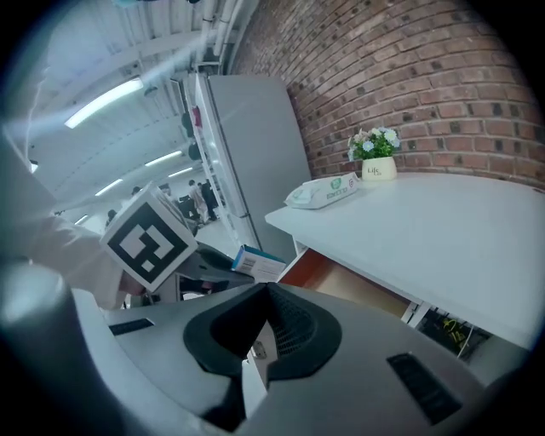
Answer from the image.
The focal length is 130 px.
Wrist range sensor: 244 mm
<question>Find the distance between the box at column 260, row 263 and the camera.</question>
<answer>19.6 centimetres</answer>
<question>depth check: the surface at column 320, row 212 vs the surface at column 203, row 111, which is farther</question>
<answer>the surface at column 203, row 111</answer>
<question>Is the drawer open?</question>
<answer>Yes, it is</answer>
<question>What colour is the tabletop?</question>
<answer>The tabletop is white.</answer>
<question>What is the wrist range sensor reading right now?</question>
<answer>244 mm</answer>
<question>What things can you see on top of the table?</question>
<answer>A flowerpot and a white packet</answer>
